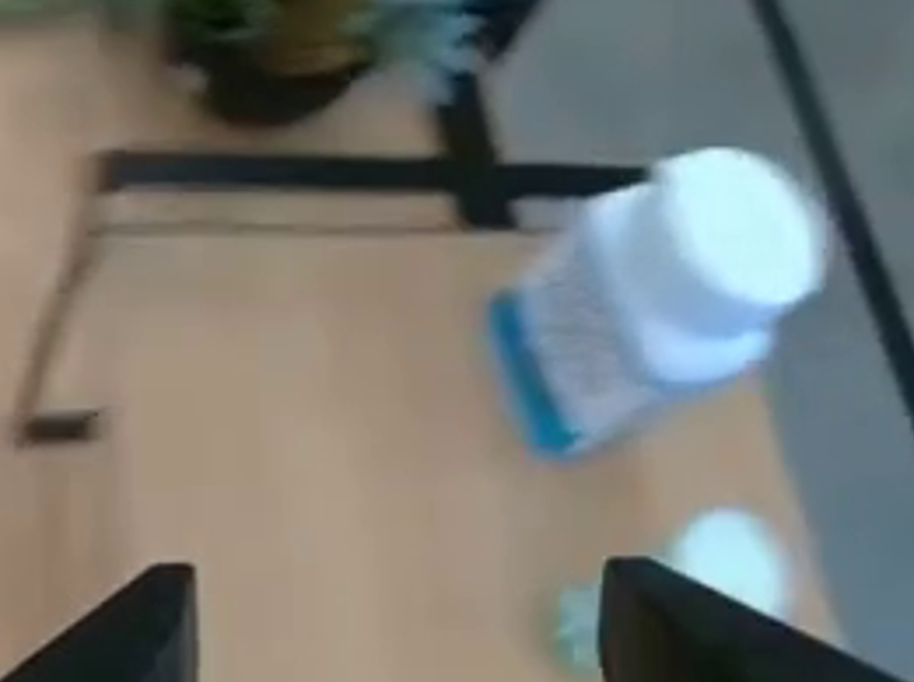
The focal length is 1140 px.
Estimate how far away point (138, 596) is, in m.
0.096
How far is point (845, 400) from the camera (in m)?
1.710
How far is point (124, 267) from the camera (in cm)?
28.6
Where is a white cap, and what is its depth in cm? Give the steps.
Pixel: (726, 554)
Edges: (685, 528), (789, 580)
Apparent size = sqrt((789 - 685)^2 + (580 - 528)^2) = 116 px
Real size ≈ 2.5 cm
Distance = focal length * real size / apparent size = 1140 * 2.5 / 116 = 24.6 cm
